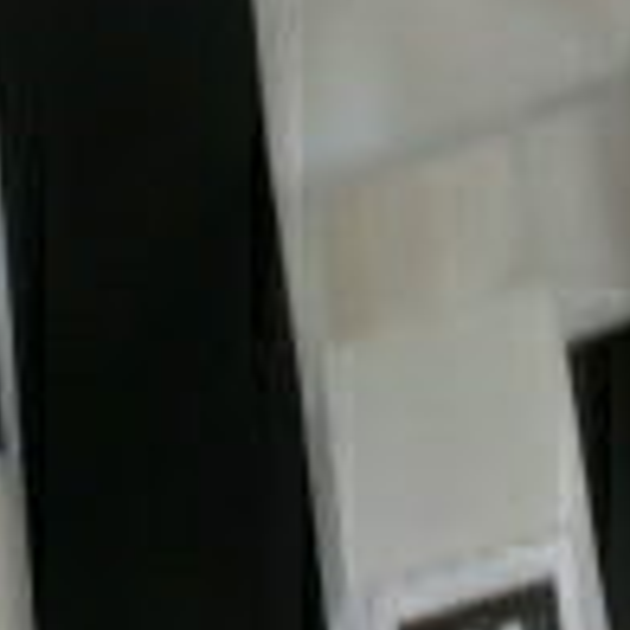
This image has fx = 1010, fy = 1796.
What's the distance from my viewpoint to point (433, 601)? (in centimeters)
12.5 centimeters

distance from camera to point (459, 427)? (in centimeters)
12.8 centimeters

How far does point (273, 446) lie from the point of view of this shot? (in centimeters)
15.5 centimeters

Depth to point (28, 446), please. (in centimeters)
15.6 centimeters

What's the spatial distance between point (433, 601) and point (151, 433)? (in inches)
2.0 inches

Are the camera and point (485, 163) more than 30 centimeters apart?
no

